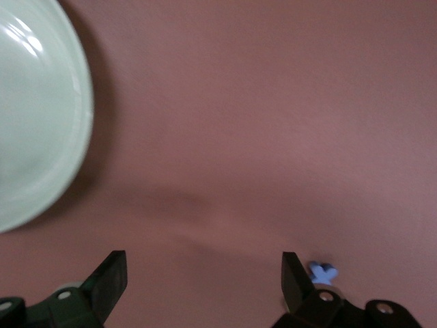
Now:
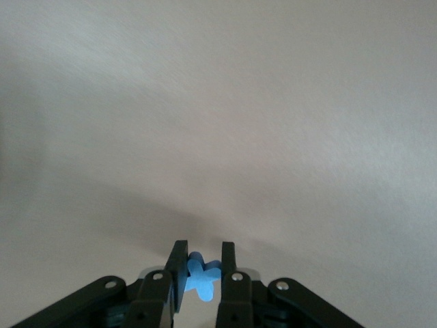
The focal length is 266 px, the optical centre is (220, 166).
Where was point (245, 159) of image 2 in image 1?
[339, 145]
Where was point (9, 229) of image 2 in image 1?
[126, 205]
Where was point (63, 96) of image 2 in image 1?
[188, 84]
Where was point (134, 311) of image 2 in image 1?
on the gripper
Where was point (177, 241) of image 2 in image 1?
on the gripper
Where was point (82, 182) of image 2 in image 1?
[198, 163]
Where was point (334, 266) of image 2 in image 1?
[400, 233]
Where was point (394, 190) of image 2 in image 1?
out of view
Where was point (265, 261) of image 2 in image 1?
[348, 230]
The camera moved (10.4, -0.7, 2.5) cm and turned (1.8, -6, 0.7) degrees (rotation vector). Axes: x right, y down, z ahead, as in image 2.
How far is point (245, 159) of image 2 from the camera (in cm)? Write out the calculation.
Match in image 1: (339, 145)
Lens distortion: small
Without the rotation = (339, 145) rotated by (-1.8, 6, -0.7) degrees = (374, 151)
Disparity in x = 374 - 245 = 129 px
Pixels from centre = 374 - 220 = 154 px
Depth = (focal length * move right - pixels from centre * move ahead) / disparity = (266 * 10.4 - 154 * 2.5) / 129 = (2766.4 - 385) / 129 = 2381.4 / 129 = 18.5 cm
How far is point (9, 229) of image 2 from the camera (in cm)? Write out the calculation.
Match in image 1: (126, 205)
Lens distortion: small
Without the rotation = (126, 205) rotated by (-1.8, 6, -0.7) degrees = (156, 213)
Disparity in x = 156 - 9 = 147 px
Pixels from centre = 156 - 220 = -64 px
Depth = (focal length * move right - pixels from centre * move ahead) / disparity = (266 * 10.4 - (-64) * 2.5) / 147 = (2766.4 - (-160)) / 147 = 2926.4 / 147 = 19.9 cm
